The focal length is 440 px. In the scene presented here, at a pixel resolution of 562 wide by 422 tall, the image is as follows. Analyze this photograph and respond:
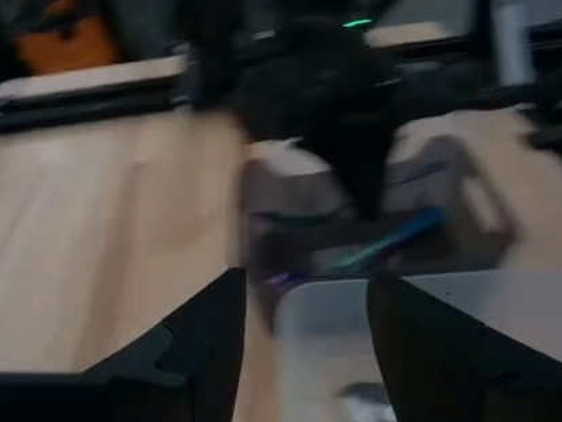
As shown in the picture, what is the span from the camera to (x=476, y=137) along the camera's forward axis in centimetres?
51.5

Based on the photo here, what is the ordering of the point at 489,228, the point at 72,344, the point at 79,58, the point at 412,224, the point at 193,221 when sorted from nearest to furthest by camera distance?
the point at 489,228 < the point at 72,344 < the point at 412,224 < the point at 193,221 < the point at 79,58

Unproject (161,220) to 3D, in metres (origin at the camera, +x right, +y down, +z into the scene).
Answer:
(-0.127, 0.010, 0.466)

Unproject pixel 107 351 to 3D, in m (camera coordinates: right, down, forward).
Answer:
(-0.143, 0.115, 0.357)

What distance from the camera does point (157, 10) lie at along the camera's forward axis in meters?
2.87

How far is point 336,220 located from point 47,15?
244.7cm

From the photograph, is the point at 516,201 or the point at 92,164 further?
the point at 92,164

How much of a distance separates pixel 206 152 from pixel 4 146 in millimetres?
304

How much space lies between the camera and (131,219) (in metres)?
0.47

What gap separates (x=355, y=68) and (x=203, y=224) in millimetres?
242

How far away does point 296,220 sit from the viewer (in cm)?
42.5

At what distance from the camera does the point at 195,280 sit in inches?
15.81

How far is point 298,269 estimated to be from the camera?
1.304 feet

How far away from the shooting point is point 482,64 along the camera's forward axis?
0.61m

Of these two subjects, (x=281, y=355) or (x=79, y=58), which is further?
(x=79, y=58)

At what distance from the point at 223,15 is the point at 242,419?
0.46 meters

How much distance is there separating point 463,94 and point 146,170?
1.282 ft

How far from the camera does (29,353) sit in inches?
14.30

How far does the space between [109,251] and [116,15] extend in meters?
2.67

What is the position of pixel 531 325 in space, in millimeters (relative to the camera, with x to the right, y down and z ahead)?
(191, 88, 337)

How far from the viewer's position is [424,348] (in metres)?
0.08

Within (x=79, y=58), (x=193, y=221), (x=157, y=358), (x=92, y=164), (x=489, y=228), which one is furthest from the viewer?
(x=79, y=58)

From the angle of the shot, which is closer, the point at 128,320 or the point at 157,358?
the point at 157,358
